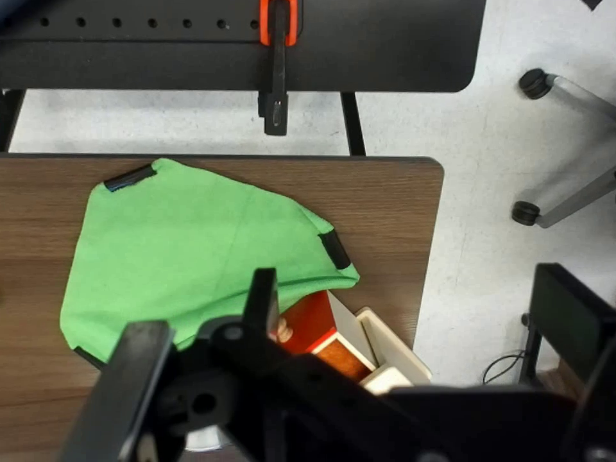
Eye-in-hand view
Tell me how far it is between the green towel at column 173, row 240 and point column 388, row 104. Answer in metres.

0.811 metres

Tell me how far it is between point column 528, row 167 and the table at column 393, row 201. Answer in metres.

0.930 metres

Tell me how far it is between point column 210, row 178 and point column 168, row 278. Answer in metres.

0.123 metres

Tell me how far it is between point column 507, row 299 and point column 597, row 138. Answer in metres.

0.535 metres

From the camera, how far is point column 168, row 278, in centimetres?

50.7 centimetres

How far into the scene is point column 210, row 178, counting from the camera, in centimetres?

46.4 centimetres

